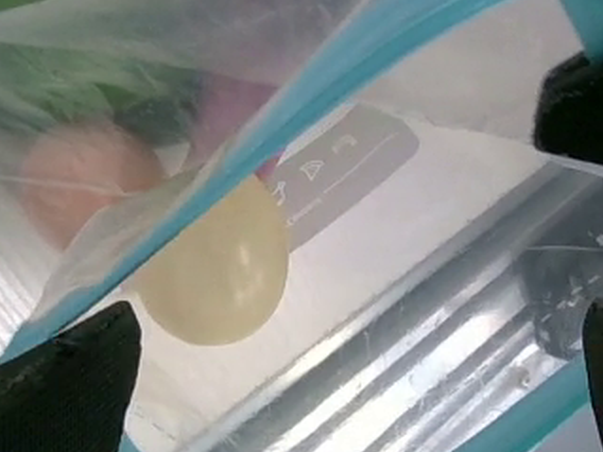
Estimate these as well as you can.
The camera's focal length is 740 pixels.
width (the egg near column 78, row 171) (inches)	1.4
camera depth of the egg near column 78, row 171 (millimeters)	288
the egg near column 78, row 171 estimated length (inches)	2.0
